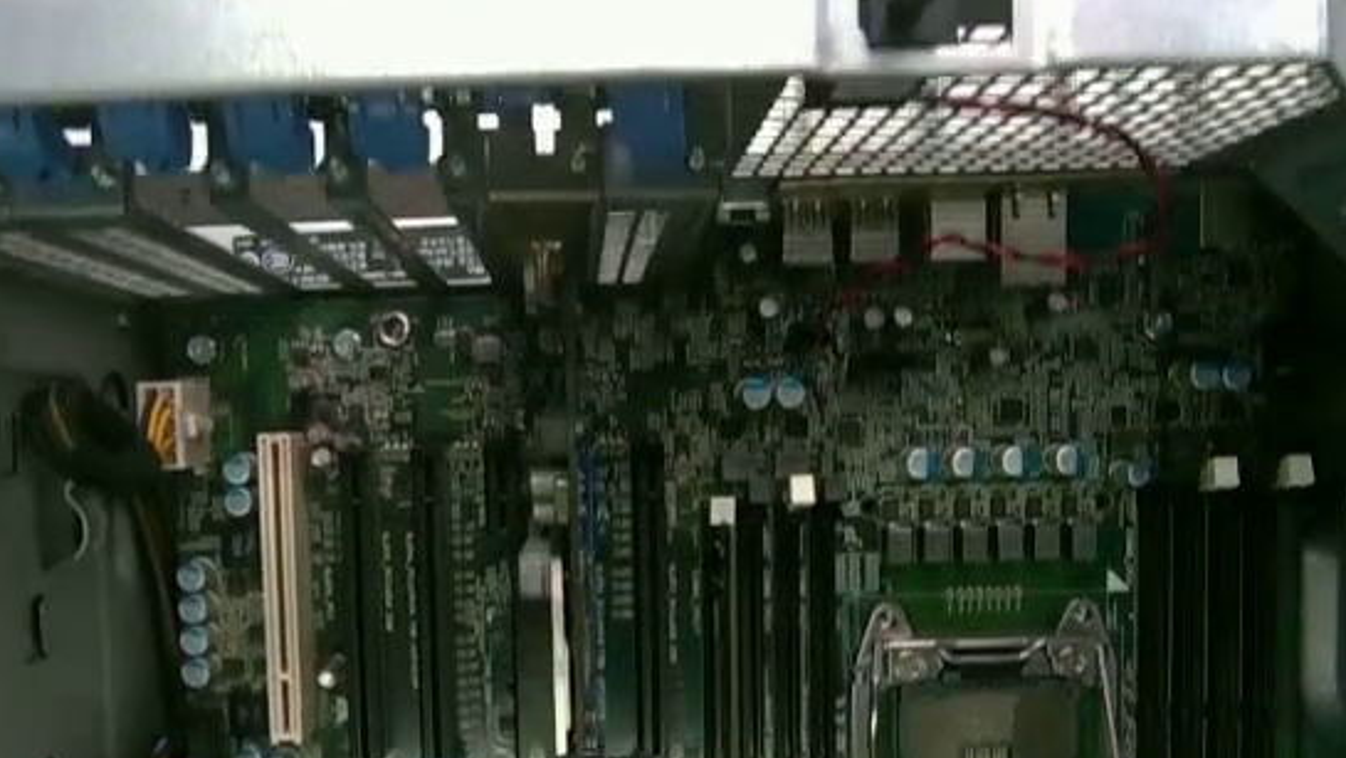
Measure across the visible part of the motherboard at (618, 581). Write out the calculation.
True span ~ 29.0 cm
Edge pixels: (182, 591), (1209, 569)
Span in pixels = sqrt((1209 - 182)**2 + (591 - 569)**2) = 1027 px
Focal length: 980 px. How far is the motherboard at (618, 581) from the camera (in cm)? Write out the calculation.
Distance = focal length * true span / span in pixels = 980 * 29.0 / 1027 = 27.7 cm
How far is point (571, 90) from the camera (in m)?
0.157
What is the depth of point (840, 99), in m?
0.144
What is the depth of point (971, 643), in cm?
27.4
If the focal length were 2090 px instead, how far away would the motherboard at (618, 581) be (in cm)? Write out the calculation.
Distance = focal length * true span / span in pixels = 2090 * 29.0 / 1027 = 59.0 cm
